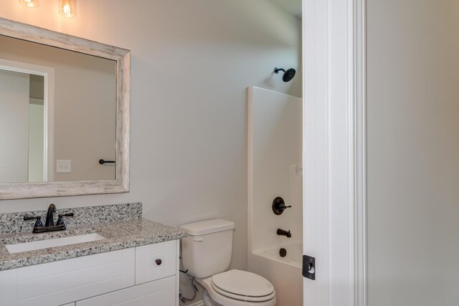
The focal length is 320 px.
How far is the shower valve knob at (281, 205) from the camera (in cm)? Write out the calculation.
Opposite edges: (276, 196), (289, 208)
Actual span ≈ 16.6 cm
Apparent span = sqrt((289 - 276)^2 + (208 - 196)^2) = 18 px
Depth = focal length * actual span / apparent span = 320 * 16.6 / 18 = 295.1 cm
